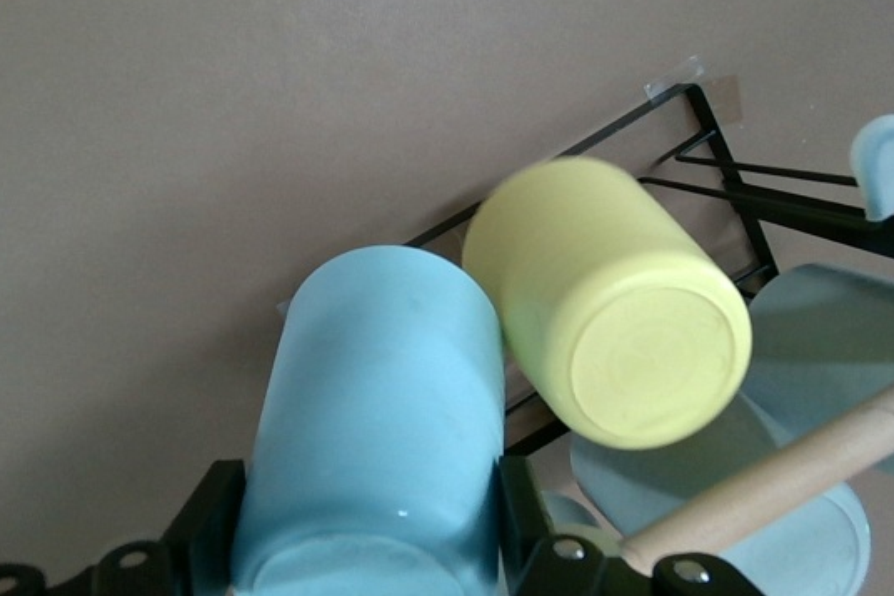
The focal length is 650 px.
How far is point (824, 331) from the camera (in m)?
0.23
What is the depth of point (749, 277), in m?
0.35
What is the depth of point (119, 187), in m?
0.29
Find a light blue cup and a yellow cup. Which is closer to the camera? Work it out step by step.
Light blue cup: at (367, 536), depth ≈ 11.7 cm
Yellow cup: at (627, 328), depth ≈ 16.6 cm
Compare the depths: 11.7 < 16.6
Answer: light blue cup
